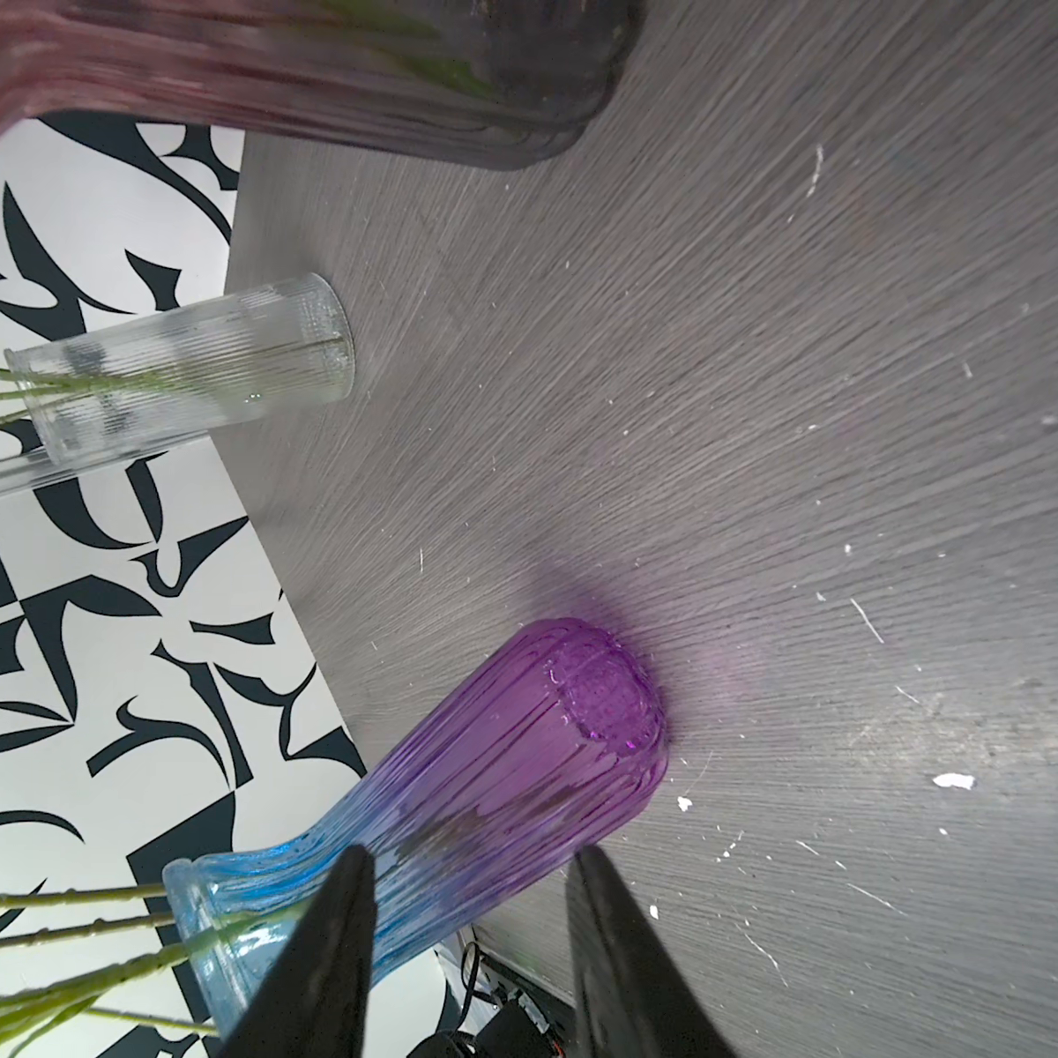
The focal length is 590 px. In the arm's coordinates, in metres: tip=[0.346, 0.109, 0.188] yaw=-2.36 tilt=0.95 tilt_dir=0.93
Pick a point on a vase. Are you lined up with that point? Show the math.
Vase: pixel (515, 821)
Where the gripper would land if lowered straight down: (929, 512)
Offset right in the image ~ -0.072 m
Offset up in the image ~ -0.151 m
Image right, in the arm's axes = (cos(yaw), sin(yaw)) = (cos(-2.36), sin(-2.36)) = (-0.710, -0.704)
Image up, in the arm's axes = (-sin(yaw), cos(yaw)) = (0.704, -0.710)
Move = offset right * image right + offset up * image up = -0.072 * (-0.710, -0.704) + (-0.151) * (0.704, -0.710) = (-0.055, 0.158) m
Goal = tip + move = (0.346, 0.109) + (-0.055, 0.158) = (0.291, 0.267) m
Length of the move = sqrt((-0.055)**2 + 0.158**2) = 0.167 m
Lined up (within 0.02 m)? 0.167 >= 0.02, so no
